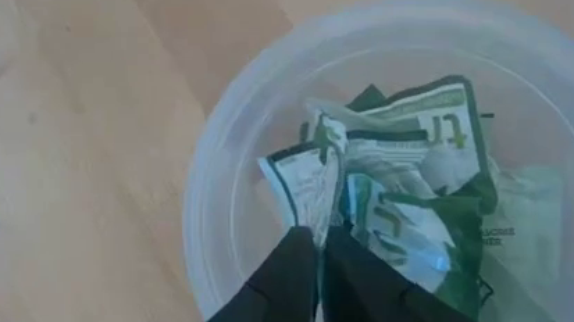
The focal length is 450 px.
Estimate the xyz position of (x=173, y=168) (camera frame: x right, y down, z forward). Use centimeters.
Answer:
(-4.5, 0.3, 17.6)

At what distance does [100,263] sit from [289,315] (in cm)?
14.6

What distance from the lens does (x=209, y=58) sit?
0.174 m

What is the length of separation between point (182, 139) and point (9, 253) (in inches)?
4.05

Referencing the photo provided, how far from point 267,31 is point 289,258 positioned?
0.353 feet

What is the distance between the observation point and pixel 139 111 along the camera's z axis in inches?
7.18

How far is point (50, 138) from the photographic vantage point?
0.196 metres

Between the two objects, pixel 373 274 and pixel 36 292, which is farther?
pixel 36 292

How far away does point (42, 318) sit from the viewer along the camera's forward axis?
0.627 feet

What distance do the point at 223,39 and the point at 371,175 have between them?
3.49 inches

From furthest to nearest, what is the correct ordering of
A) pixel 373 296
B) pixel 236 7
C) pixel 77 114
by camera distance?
pixel 77 114 > pixel 236 7 > pixel 373 296

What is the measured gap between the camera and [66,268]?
189 millimetres

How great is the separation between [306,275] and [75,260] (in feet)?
0.483

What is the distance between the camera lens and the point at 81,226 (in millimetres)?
188

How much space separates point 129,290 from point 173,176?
5.0cm

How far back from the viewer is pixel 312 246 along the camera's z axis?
90mm

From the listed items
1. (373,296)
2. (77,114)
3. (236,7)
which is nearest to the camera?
(373,296)

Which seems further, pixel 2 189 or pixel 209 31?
pixel 2 189

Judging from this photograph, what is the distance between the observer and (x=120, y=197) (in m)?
0.183

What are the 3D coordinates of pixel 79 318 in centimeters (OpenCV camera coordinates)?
(-8.8, 6.7, 18.5)

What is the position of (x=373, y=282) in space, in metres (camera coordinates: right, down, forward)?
(0.014, 0.020, 0.074)

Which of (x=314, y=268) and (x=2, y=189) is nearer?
(x=314, y=268)

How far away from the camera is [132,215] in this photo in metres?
0.181
